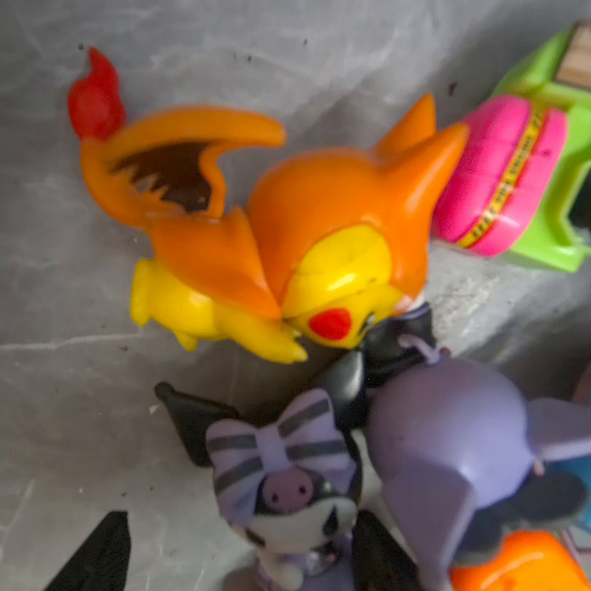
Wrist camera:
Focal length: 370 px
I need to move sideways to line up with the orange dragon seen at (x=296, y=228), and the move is 0.009 m to the right.
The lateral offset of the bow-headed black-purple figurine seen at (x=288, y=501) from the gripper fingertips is 0.010 m to the right.
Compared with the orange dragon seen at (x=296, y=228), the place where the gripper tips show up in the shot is lower.
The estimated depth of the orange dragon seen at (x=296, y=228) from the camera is 0.064 m.
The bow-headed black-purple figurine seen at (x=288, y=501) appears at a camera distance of 0.078 m.
